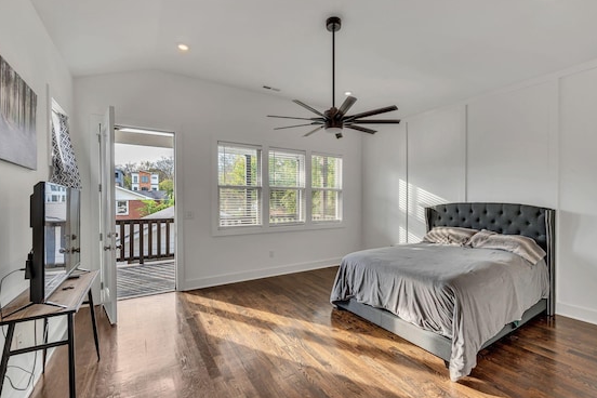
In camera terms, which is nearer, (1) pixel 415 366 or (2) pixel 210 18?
(1) pixel 415 366

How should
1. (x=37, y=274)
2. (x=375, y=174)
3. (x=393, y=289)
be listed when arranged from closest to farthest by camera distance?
(x=37, y=274), (x=393, y=289), (x=375, y=174)

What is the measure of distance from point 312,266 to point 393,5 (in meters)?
4.10

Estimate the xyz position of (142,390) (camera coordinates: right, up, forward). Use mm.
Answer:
(-1076, -1332, 2000)

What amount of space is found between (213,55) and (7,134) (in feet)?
7.69

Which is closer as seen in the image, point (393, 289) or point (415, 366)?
point (415, 366)

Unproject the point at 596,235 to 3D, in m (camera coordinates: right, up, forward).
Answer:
(3.26, -0.40, 2.94)

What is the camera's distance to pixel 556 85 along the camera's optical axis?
10.6ft

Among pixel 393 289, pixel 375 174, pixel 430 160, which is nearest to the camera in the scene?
pixel 393 289

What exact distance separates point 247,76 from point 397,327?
3.69 meters

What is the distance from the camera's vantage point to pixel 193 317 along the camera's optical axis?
323 centimetres

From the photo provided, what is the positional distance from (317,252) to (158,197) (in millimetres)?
4288

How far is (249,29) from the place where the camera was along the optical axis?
117 inches

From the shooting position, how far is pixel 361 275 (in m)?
3.04

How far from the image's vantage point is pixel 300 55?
341cm

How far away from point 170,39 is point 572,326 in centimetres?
534

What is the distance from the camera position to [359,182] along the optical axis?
5.97 m

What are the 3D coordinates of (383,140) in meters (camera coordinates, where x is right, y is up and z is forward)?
(1.68, 1.15, 5.54)

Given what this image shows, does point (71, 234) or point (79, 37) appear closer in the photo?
point (71, 234)

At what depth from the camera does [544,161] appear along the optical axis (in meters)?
3.35

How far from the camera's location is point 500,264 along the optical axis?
258 centimetres

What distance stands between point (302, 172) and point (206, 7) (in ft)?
9.91

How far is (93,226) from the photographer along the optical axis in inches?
146
